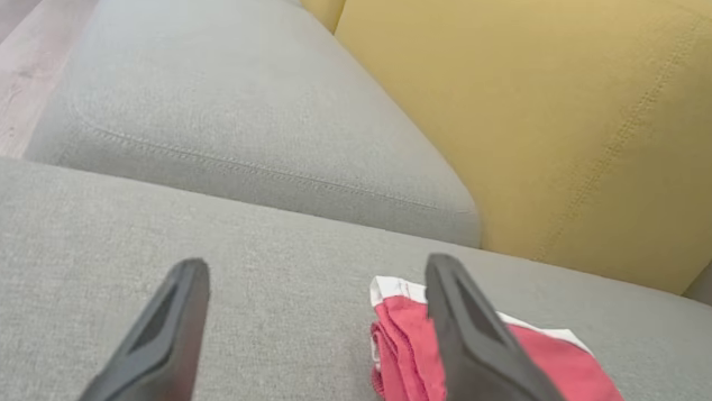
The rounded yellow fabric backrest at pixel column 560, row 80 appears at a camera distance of 29.8 in.
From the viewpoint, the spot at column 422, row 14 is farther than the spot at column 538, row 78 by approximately 14.4 in.
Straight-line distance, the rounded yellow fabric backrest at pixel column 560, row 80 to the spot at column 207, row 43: 20.1 in.
